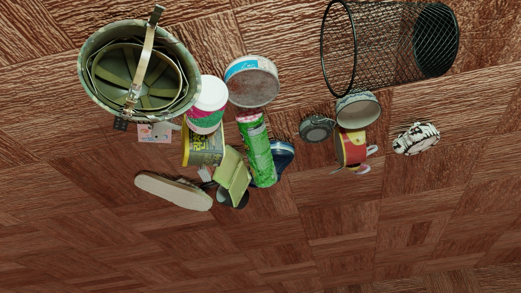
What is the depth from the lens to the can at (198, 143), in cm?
96.9
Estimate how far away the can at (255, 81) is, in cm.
86.8
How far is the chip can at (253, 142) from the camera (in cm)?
100.7
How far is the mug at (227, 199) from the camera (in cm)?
129.5
